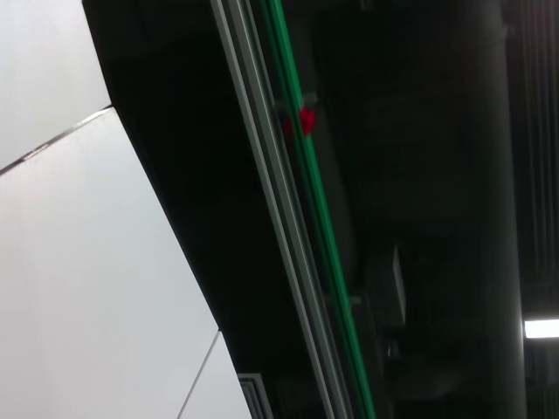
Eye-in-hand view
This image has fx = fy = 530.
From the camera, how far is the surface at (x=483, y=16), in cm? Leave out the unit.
201.6
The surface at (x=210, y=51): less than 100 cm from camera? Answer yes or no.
no
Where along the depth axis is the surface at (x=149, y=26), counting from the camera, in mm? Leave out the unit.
2109
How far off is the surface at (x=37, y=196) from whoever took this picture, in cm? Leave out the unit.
55.9
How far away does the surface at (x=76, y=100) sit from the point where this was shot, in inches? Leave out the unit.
25.4
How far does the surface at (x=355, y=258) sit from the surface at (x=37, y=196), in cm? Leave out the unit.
211.5
